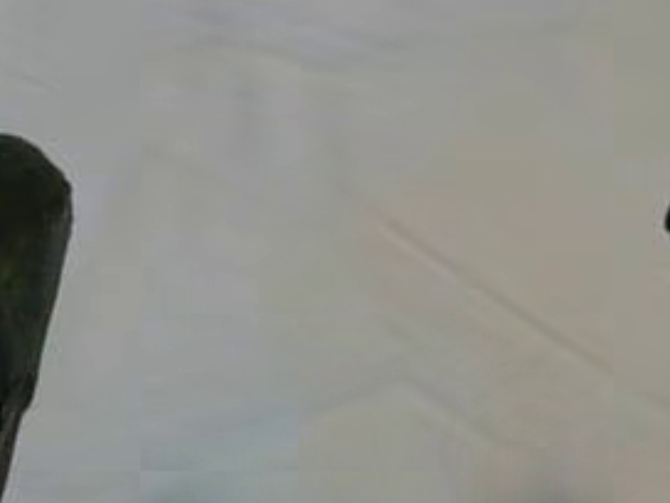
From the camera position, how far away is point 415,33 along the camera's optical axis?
0.270m

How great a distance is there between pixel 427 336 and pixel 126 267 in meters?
0.071

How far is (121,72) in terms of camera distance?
0.256 meters

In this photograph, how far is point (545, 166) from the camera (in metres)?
0.254

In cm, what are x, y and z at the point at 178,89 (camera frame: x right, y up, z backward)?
(-4.1, 4.2, -25.6)

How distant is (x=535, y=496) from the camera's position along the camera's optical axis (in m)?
0.219

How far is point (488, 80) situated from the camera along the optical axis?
26.4 cm

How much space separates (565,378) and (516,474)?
25 millimetres

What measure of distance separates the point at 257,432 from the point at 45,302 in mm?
128

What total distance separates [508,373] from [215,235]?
7.4 centimetres

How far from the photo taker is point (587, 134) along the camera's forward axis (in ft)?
0.849

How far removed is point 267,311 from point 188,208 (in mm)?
33

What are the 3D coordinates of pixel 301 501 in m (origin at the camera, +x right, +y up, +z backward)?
(-0.007, -0.051, -0.216)

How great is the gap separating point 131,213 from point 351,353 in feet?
0.203

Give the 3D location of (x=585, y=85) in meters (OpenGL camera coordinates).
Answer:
(0.067, 0.045, -0.266)

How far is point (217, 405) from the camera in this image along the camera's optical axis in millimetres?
222

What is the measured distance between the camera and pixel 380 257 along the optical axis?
23.9 cm

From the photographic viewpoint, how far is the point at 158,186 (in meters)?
0.243
